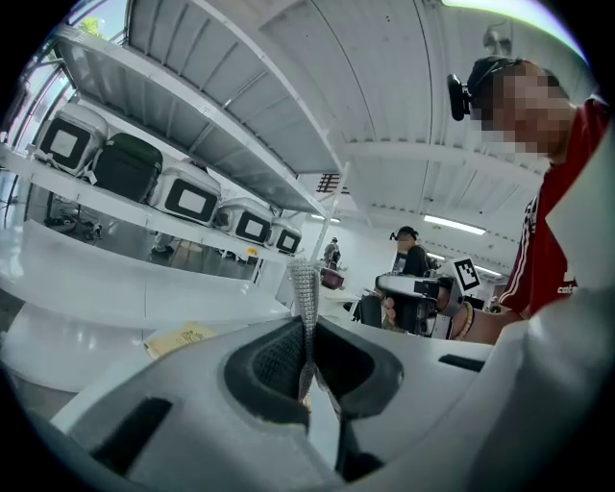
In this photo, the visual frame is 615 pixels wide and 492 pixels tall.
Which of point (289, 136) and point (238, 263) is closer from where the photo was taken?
point (289, 136)

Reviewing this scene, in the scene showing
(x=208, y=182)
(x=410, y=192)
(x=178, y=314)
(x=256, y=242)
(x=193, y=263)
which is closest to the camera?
(x=178, y=314)

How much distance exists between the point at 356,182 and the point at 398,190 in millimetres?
892

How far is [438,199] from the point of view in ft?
7.10

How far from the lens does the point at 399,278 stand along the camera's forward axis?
0.699 ft

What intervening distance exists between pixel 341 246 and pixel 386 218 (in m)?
1.75

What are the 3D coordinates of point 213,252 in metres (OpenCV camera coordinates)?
(-2.415, 0.240, 3.408)

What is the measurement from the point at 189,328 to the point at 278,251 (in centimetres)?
71.4

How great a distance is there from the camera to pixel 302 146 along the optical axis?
1030 millimetres

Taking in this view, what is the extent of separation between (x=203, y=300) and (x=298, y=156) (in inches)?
51.97

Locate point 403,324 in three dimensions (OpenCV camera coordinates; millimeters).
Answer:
(170, 143, 207)

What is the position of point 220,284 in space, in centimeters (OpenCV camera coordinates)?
(-67.6, 33.1, 102.2)

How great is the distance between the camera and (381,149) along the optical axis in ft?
5.61

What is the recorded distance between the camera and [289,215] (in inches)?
57.18

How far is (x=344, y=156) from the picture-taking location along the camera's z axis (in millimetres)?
2139

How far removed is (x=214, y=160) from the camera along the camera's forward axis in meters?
0.82

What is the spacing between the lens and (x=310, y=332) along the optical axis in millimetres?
90

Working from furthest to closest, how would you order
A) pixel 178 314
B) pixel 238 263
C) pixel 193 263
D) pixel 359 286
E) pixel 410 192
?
pixel 359 286 > pixel 238 263 > pixel 410 192 > pixel 193 263 > pixel 178 314

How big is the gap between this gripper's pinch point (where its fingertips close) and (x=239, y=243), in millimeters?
593

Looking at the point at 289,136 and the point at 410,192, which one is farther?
the point at 410,192

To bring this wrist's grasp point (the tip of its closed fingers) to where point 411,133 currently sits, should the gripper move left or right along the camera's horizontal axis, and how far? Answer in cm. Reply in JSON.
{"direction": "right", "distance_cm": 132.9}

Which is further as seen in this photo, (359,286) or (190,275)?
(359,286)

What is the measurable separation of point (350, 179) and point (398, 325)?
2.82 m

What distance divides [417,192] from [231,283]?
3351 millimetres

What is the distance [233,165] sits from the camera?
32.76 inches

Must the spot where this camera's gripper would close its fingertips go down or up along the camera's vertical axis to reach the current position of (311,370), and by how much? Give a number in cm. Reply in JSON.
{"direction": "down", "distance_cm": 4.2}

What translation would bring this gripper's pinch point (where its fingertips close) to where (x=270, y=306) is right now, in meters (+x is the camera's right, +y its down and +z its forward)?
(-0.286, 0.436, 0.944)
